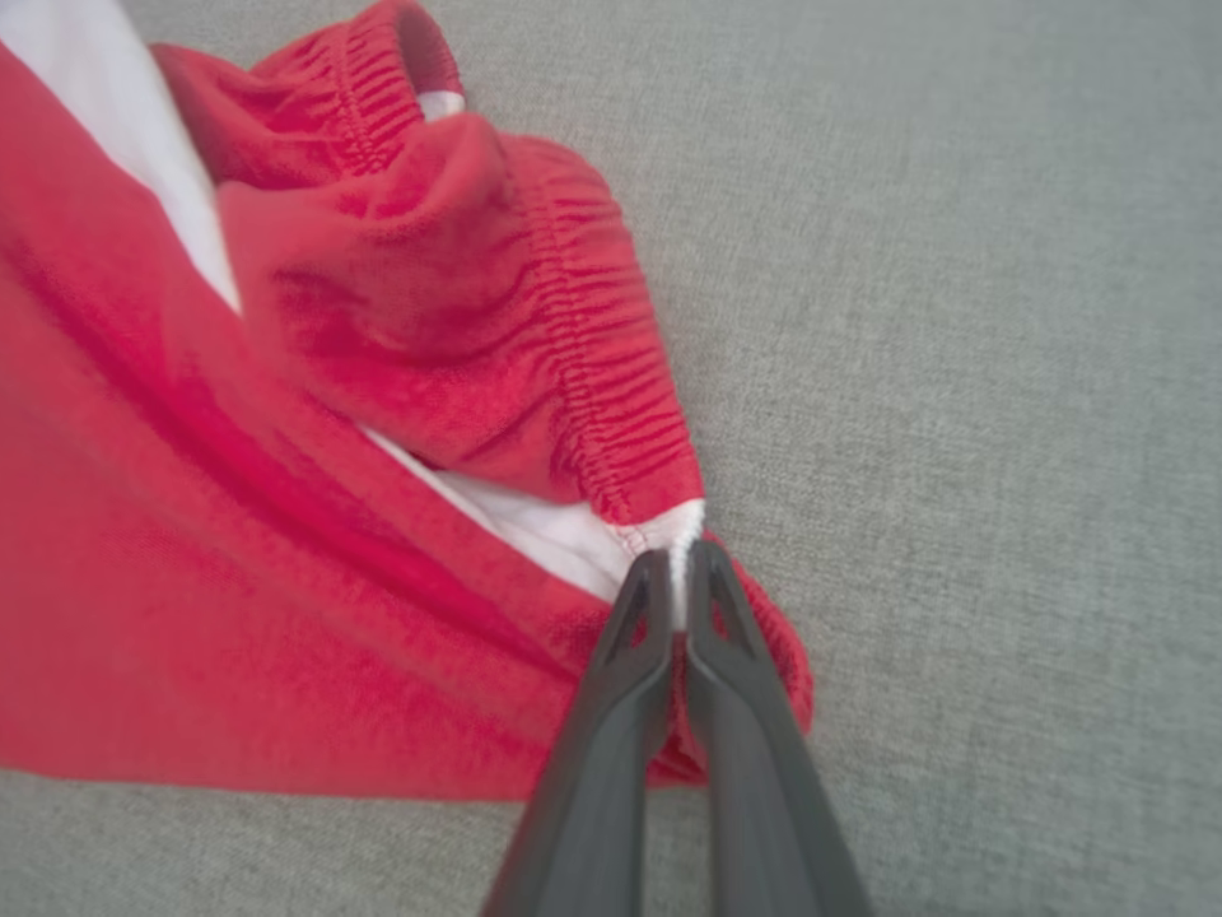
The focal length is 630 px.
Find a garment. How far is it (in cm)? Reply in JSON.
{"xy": [278, 469], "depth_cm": 11.4}
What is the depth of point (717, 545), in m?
0.095
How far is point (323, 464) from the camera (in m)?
0.109
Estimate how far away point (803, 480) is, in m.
0.114
